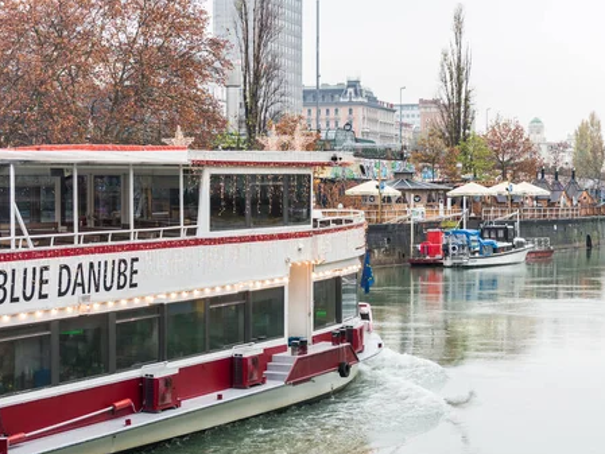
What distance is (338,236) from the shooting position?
24.3m

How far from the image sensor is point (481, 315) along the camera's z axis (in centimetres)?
4084

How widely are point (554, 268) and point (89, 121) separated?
31407 mm

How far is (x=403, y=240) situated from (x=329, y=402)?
40.2m

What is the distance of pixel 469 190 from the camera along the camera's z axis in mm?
73146

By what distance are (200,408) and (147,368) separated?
1.30m

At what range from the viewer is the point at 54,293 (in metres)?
17.0

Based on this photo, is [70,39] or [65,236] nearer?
[65,236]

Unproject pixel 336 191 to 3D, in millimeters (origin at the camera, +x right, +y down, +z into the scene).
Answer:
(1947, -2025, 63916)

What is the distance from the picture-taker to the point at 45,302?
16.8 meters

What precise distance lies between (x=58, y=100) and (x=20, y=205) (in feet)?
73.0

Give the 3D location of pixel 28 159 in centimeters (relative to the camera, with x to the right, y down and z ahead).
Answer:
(-416, -102, 1681)

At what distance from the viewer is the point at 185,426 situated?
1940cm

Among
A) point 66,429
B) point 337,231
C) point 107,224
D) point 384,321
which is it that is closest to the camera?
point 66,429

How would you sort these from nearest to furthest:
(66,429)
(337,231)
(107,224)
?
1. (66,429)
2. (107,224)
3. (337,231)

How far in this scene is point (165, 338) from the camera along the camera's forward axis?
63.7 ft

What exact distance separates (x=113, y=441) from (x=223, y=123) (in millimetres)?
28747

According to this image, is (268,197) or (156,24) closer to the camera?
(268,197)

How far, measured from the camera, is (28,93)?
133ft

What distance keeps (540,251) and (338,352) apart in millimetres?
50899

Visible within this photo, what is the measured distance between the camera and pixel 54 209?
20.5 meters

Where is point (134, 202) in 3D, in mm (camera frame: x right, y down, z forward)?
(-3047, -439, 20018)
